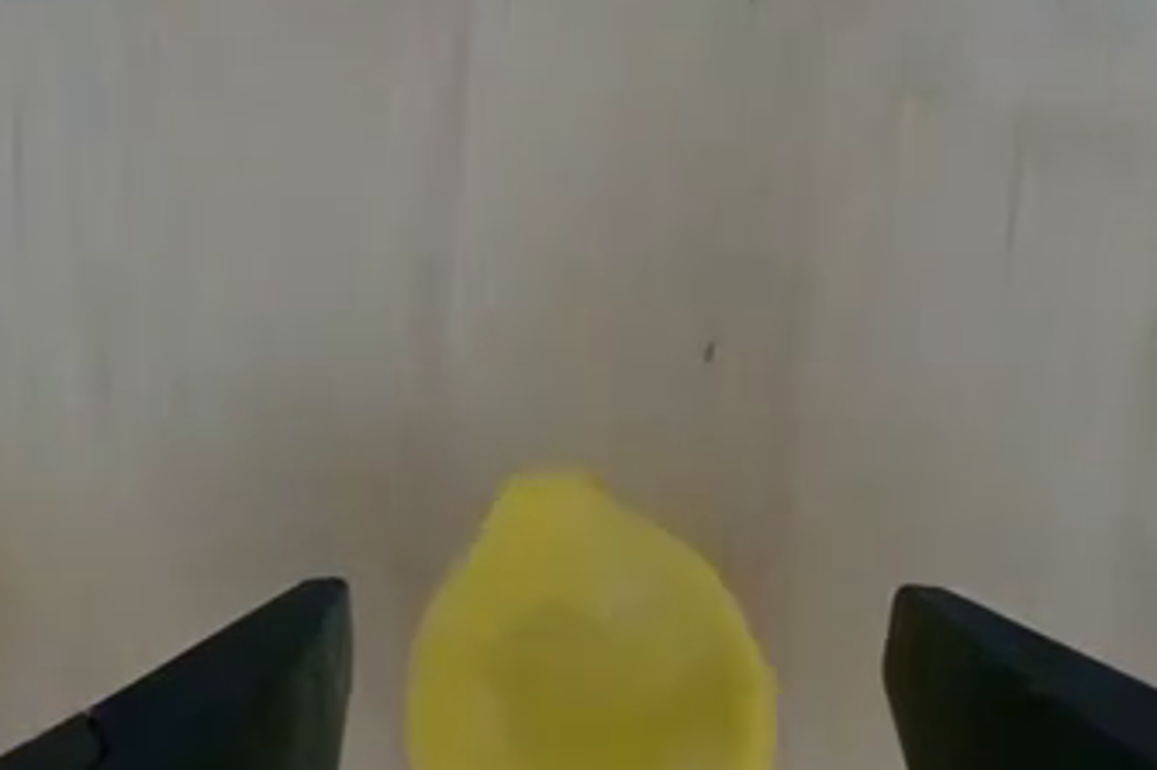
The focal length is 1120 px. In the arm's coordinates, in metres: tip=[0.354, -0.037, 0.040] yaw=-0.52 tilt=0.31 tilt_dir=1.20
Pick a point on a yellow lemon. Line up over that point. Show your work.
Yellow lemon: at (588, 675)
Spot straight below the gripper: (613, 634)
Offset right in the image ≈ -0.002 m
Offset up in the image ≈ -0.004 m
Image right, in the arm's axes = (cos(yaw), sin(yaw)) = (cos(-0.52), sin(-0.52)) = (0.868, -0.497)
Image up, in the arm's axes = (-sin(yaw), cos(yaw)) = (0.497, 0.868)
Move = offset right * image right + offset up * image up = -0.002 * (0.868, -0.497) + (-0.004) * (0.497, 0.868) = (-0.004, -0.002) m
Target = tip + move = (0.354, -0.037) + (-0.004, -0.002) = (0.350, -0.039) m
Length of the move = sqrt((-0.004)^2 + (-0.002)^2) = 0.004 m
Lined up already (within 0.02 m)? 0.004 < 0.02, so yes
